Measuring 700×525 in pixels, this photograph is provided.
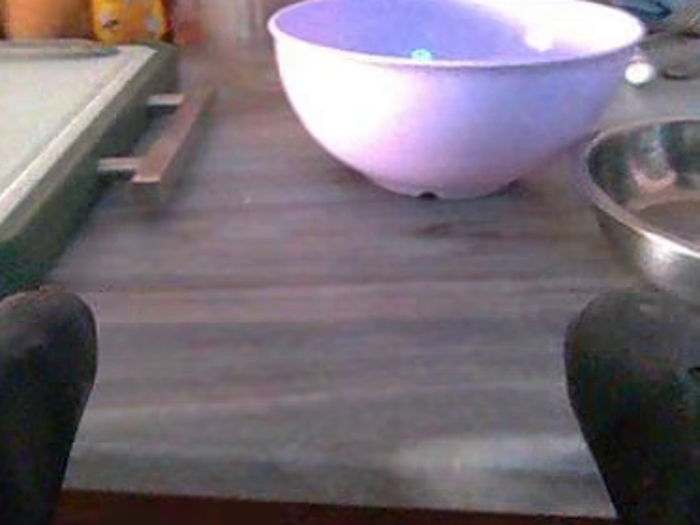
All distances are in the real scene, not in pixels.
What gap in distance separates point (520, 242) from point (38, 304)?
0.670ft

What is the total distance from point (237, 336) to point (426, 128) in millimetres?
96

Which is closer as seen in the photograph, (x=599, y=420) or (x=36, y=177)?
(x=599, y=420)

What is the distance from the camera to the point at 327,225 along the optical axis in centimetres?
27.8

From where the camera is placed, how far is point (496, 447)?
17.6 cm

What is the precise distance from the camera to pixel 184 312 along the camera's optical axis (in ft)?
0.735

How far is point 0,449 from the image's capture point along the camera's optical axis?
0.215ft

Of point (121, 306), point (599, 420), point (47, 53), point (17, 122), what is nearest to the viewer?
point (599, 420)

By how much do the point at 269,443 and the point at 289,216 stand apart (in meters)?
0.125

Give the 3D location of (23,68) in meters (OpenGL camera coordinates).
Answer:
(-0.176, 0.105, -0.398)

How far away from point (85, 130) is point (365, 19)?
5.36 inches

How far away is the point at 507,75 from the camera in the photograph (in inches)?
9.51

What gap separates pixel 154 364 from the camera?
19.9 cm

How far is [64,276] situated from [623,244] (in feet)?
0.569

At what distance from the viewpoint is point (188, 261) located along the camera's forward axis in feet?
0.827

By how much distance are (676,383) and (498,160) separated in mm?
198

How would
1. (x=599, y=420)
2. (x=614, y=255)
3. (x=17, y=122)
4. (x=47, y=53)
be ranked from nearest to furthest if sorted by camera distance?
(x=599, y=420), (x=614, y=255), (x=17, y=122), (x=47, y=53)

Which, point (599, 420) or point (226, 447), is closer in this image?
point (599, 420)

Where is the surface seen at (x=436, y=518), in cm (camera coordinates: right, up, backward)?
(2.0, -5.8, -17.3)

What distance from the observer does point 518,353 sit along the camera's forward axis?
21.0 cm

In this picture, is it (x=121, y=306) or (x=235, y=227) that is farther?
(x=235, y=227)

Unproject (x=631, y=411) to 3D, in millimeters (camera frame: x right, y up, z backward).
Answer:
(30, -16, -84)

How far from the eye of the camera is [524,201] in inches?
11.62
